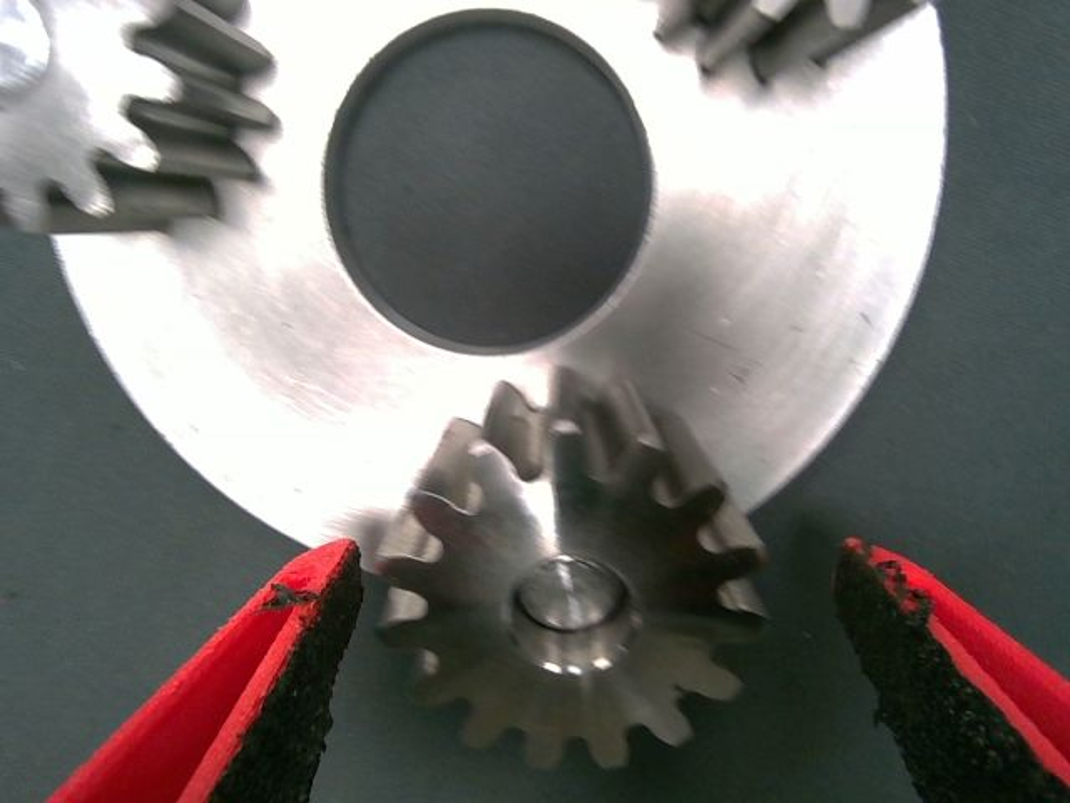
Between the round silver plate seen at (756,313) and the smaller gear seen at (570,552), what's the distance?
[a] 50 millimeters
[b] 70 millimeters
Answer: a
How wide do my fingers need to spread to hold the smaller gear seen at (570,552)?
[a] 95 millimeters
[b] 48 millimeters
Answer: b
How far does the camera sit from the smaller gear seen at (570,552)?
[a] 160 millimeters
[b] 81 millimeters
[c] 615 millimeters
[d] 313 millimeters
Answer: b
